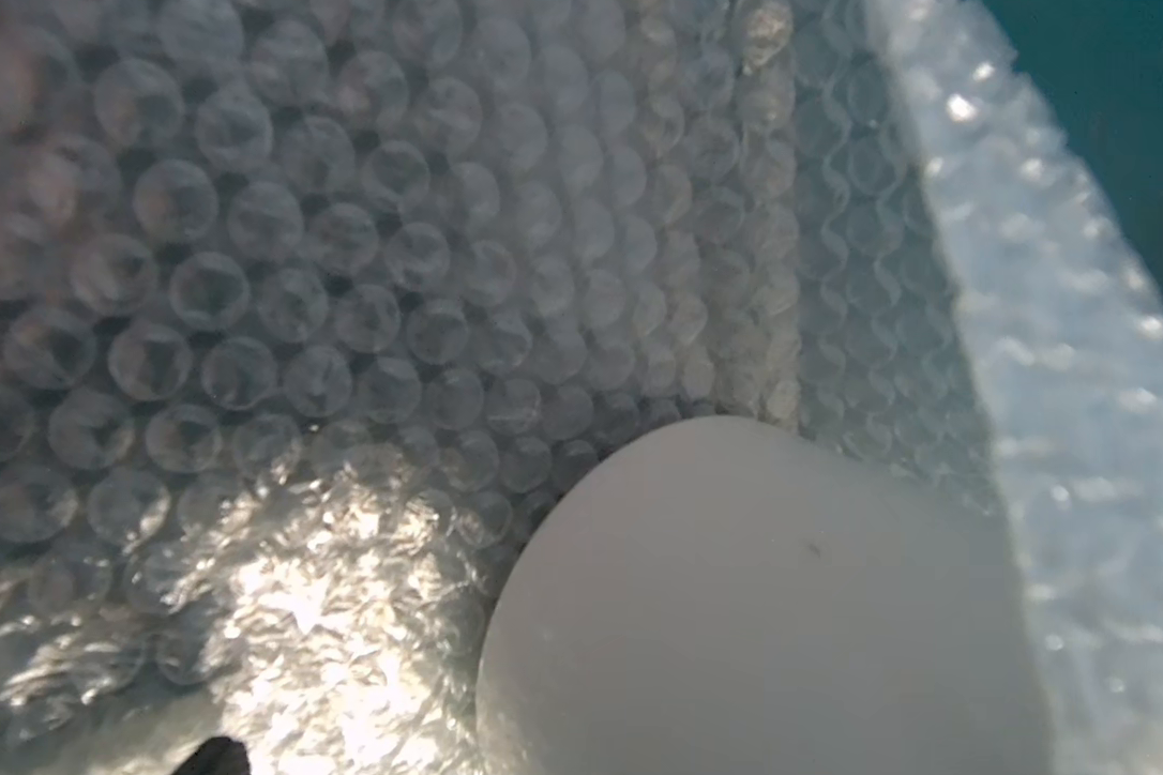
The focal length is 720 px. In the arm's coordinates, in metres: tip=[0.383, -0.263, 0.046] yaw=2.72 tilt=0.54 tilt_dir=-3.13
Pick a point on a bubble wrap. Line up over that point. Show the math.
Bubble wrap: pixel (254, 85)
Going straight down, the gripper lands at: (501, 639)
Offset right in the picture: about -0.026 m
Offset up in the picture: about 0.075 m
Picture right, in the arm's axes = (cos(yaw), sin(yaw)) = (cos(2.72), sin(2.72)) = (-0.912, 0.409)
Picture up, in the arm's axes = (-sin(yaw), cos(yaw)) = (-0.409, -0.912)
Move = offset right * picture right + offset up * picture up = -0.026 * (-0.912, 0.409) + 0.075 * (-0.409, -0.912) = (-0.007, -0.079) m
Goal = tip + move = (0.383, -0.263) + (-0.007, -0.079) = (0.376, -0.342) m
Length of the move = sqrt((-0.007)^2 + (-0.079)^2) = 0.079 m
Already lined up (within 0.02 m)? 0.079 >= 0.02, so no
